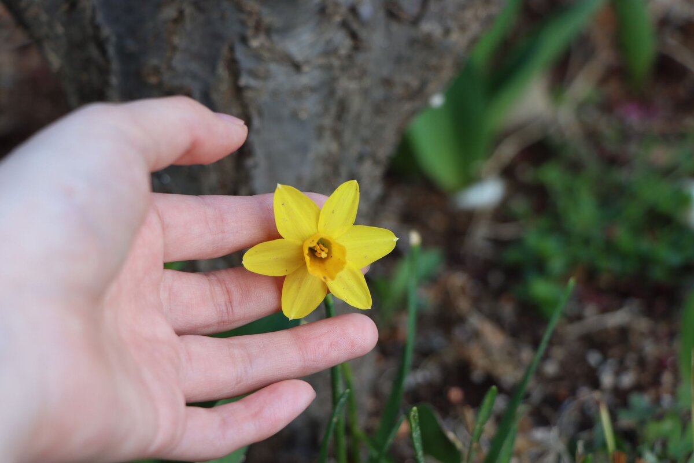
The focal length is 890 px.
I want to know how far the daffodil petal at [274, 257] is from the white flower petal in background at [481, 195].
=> 25.3 cm
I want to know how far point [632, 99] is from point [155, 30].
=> 36.2 cm
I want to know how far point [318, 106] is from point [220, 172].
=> 4.4 cm
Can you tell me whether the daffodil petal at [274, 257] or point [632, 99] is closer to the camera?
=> The daffodil petal at [274, 257]
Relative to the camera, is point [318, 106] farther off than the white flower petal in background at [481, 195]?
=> No
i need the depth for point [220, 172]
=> 32.2 cm
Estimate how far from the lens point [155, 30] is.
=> 29.3 cm
